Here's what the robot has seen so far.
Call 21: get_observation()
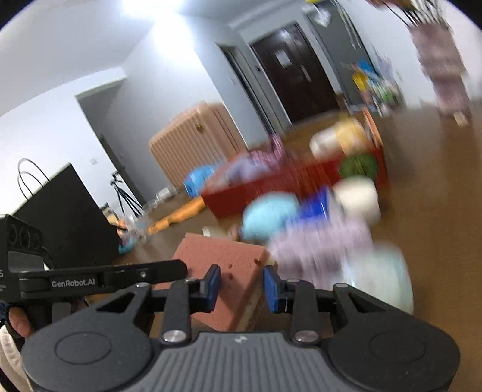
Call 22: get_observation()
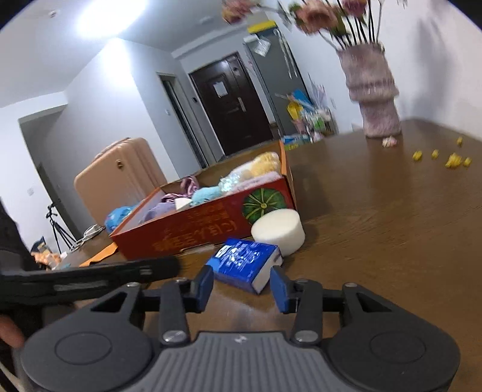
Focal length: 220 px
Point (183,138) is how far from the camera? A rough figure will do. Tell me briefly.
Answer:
That's 3.4m.
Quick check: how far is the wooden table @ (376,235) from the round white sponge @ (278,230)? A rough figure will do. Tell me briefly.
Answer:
My estimate is 0.1m.
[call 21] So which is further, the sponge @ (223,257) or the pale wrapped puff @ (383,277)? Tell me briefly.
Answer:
I think the sponge.
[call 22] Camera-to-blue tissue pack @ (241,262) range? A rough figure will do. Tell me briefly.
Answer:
The camera is 0.2m from the blue tissue pack @ (241,262).
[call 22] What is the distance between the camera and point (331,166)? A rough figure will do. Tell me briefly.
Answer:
The depth is 0.4m.
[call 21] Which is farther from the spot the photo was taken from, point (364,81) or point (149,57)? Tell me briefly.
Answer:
Point (149,57), it's more distant.
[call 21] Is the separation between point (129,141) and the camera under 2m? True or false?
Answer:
false
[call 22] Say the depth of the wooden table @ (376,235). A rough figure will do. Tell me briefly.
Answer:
Maybe 0.2m.
